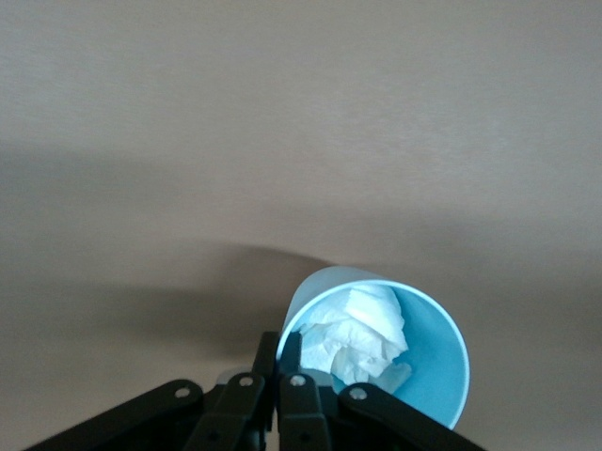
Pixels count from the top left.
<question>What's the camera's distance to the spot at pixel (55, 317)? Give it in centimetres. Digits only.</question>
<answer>20.4</answer>
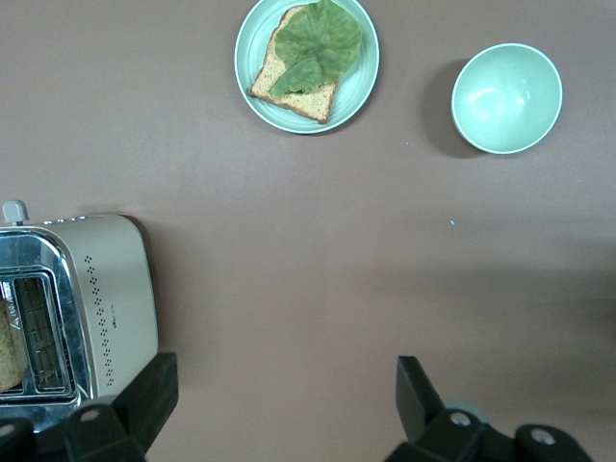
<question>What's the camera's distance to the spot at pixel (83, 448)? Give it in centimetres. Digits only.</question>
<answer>8.8</answer>
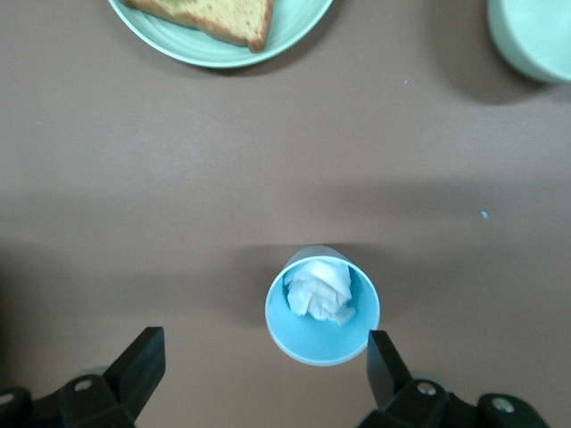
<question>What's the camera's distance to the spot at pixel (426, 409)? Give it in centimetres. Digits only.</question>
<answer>9.5</answer>
